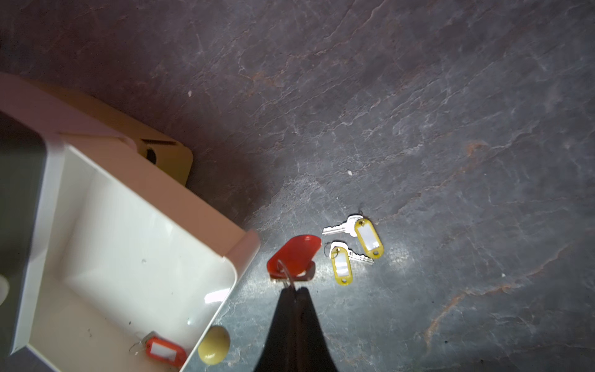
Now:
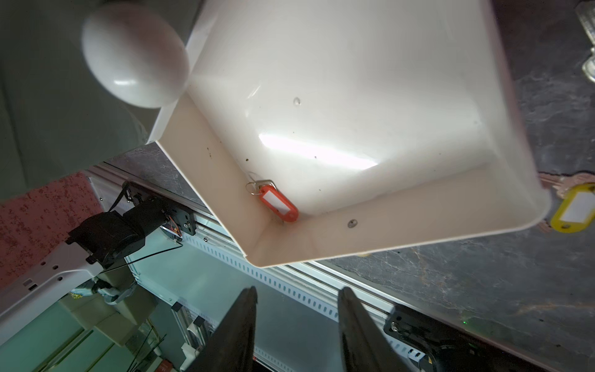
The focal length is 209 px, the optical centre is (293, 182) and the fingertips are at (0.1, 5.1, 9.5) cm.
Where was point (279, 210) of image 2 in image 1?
[169, 357]
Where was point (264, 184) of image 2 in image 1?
[149, 338]
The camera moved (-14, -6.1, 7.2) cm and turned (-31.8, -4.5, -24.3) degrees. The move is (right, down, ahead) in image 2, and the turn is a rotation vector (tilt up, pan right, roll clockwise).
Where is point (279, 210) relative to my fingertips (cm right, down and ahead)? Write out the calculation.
Match in image 1: (169, 357)
Lens distortion: small
Corrected for the turn = (169, 357) rotated by (31.8, 4.5, 24.3) degrees = (183, 166)
Shift in x = 183 - 279 = -96 px
Pixels from centre = 183 - 293 = -110 px
Depth = (focal length · move right - pixels from centre · move ahead) / shift = (209 · (-14) - (-110) · 7.2) / (-96) = (-2926 - (-792)) / (-96) = -2134 / (-96) = 22.2 cm
Right of the camera ≈ -1.5 cm
Down from the camera ≈ 2.8 cm
Offset = (right, down, depth) - fingertips = (-1.5, 2.8, 22.2) - (0.1, 5.1, 9.5) = (-1.6, -2.3, 12.7) cm
Between the fingers? no
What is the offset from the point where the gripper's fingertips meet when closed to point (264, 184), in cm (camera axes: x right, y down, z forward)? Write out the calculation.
Match in image 1: (149, 338)
Lens distortion: small
Corrected for the turn = (149, 338) rotated by (31.8, 4.5, 24.3) degrees = (169, 147)
Shift in x = 169 - 264 = -95 px
Pixels from centre = 169 - 293 = -124 px
Depth = (focal length · move right - pixels from centre · move ahead) / shift = (209 · (-14) - (-124) · 7.2) / (-95) = (-2926 - (-892.8)) / (-95) = -2033.2 / (-95) = 21.4 cm
Right of the camera = (x - centre x) · depth / focal length = (264 - 293) · 21.4 / 209 = -3.0 cm
Down from the camera = (y - centre y) · depth / focal length = (184 - 182) · 21.4 / 209 = 0.2 cm
Offset = (right, down, depth) - fingertips = (-3.0, 0.2, 21.4) - (0.1, 5.1, 9.5) = (-3.1, -4.9, 11.9) cm
Between the fingers? no
